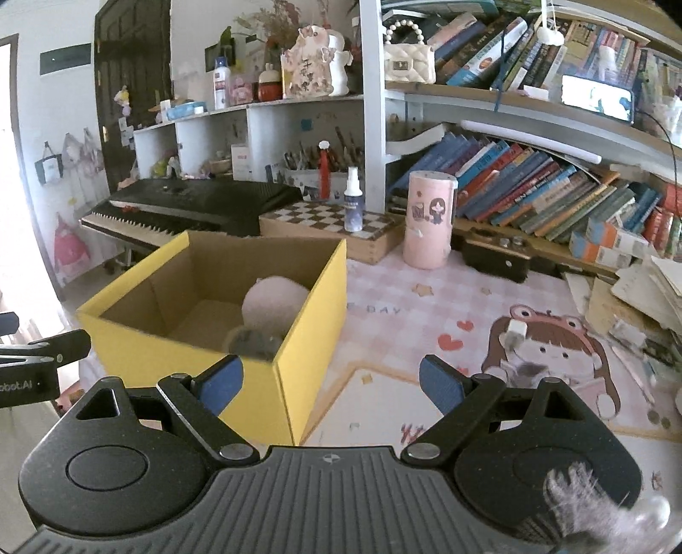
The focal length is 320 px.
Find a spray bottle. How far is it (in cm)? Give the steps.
Pixel: (354, 195)
Endpoints: (353, 166), (353, 232)
Size in pixels = 232 - 166 = 66 px
True size: about 12.0 cm
Distance = focal length * true size / size in pixels = 320 * 12.0 / 66 = 58.2 cm
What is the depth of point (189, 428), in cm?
6.2
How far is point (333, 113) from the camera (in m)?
0.93
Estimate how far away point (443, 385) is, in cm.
10.4
